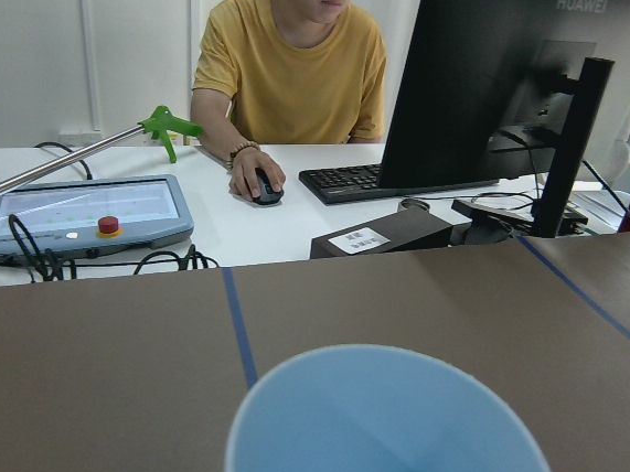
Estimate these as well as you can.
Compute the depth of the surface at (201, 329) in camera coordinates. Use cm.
48.3 cm
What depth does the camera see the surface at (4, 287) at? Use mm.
510 mm
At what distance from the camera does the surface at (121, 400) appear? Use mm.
399 mm
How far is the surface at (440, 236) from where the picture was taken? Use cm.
79.2 cm
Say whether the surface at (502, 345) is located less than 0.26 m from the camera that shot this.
No
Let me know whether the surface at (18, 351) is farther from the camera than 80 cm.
No
